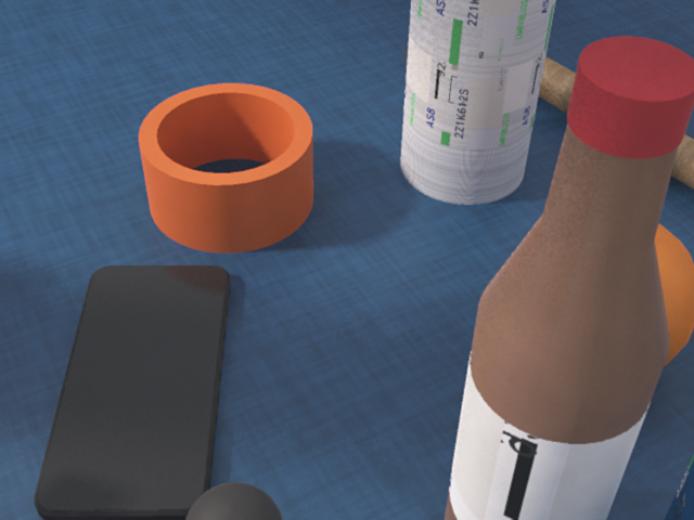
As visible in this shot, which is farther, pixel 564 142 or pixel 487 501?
pixel 487 501

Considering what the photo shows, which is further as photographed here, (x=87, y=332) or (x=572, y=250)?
(x=87, y=332)

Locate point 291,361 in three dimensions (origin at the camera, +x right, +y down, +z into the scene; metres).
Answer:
(-0.027, 0.050, 0.466)

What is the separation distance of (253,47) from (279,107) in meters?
0.154

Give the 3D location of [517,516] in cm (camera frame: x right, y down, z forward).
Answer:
(5.9, 8.8, 32.5)

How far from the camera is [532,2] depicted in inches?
18.59

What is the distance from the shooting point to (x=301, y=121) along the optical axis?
531 mm

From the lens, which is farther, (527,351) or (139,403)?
(139,403)

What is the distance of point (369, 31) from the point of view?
0.698 m

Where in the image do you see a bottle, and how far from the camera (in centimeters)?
[578, 302], 26.6 centimeters

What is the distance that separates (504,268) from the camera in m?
0.292

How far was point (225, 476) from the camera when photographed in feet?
1.368

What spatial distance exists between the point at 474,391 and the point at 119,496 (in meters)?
0.173

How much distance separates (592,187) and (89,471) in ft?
0.861

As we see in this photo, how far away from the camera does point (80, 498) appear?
398mm

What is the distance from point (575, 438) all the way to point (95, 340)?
259 mm

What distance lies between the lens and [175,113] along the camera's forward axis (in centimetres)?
54.1

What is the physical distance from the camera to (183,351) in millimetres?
458

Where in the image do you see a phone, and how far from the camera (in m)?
(139,397), 0.438 m
